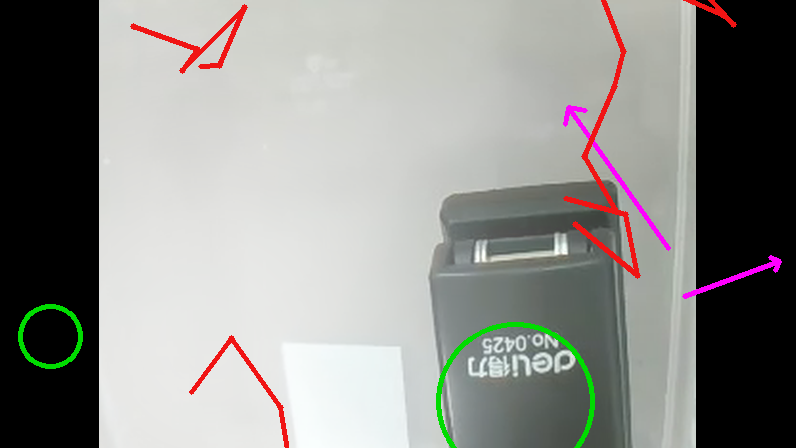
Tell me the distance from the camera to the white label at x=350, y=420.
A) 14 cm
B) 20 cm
B)
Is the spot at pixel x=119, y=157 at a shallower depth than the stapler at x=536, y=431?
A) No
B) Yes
A)
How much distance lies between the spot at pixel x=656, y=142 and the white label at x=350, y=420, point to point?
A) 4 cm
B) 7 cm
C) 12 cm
C)
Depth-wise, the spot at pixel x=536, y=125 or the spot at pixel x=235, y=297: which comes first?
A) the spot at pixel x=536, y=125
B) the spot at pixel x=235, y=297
A)
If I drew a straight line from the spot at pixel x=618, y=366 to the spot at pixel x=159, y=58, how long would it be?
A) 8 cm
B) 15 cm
B)
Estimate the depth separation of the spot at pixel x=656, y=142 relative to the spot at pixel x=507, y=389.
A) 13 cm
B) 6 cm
B)
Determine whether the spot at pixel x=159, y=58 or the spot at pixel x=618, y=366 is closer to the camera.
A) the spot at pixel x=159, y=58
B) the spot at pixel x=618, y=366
B)
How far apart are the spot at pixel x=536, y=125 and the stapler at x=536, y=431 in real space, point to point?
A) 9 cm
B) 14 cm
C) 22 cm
A)
